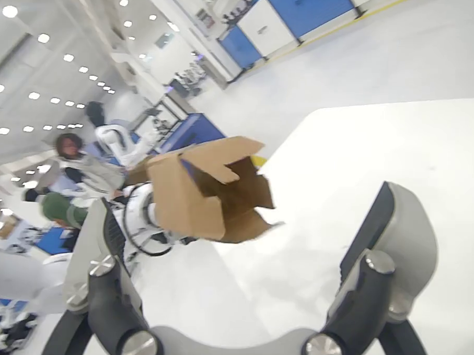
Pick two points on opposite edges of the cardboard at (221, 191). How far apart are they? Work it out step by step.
Real size: about 11.5 cm
Opposite edges: (156, 203), (268, 184)
Size in pixels = sqrt((268 - 156)^2 + (203 - 184)^2) = 114 px
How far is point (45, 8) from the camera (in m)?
4.557
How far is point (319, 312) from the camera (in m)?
0.404
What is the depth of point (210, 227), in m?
0.219
